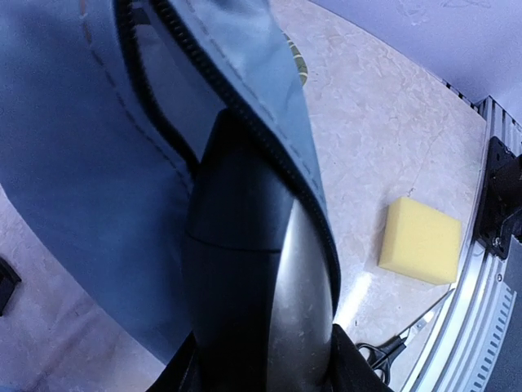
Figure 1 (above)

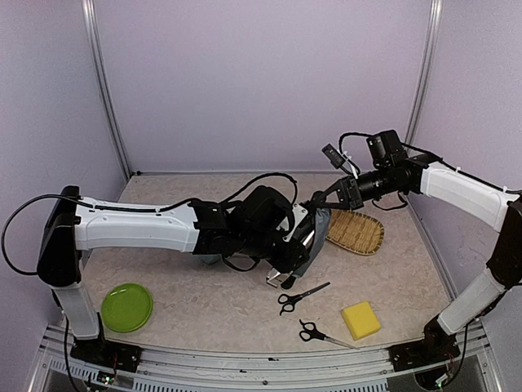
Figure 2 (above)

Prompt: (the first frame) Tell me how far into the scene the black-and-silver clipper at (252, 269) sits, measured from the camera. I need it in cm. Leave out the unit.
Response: 5.7

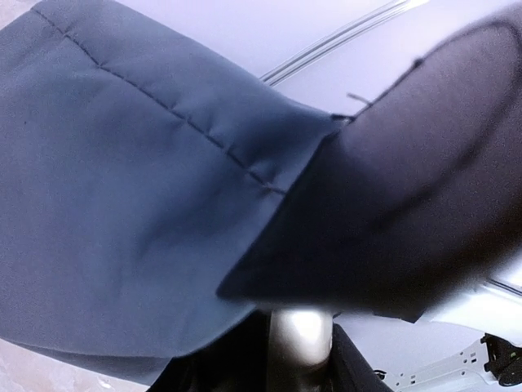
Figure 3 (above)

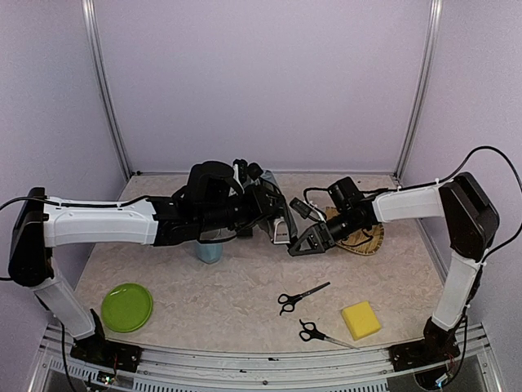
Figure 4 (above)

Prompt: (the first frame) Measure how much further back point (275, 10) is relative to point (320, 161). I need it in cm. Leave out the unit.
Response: 9.5

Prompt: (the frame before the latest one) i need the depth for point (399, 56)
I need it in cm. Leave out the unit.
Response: 58.0

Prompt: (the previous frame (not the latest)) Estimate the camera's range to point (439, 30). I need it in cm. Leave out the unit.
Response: 51.5

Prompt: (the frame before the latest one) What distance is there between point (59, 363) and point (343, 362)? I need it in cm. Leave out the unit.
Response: 27.0

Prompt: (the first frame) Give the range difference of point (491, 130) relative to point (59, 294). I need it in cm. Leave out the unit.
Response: 15.9

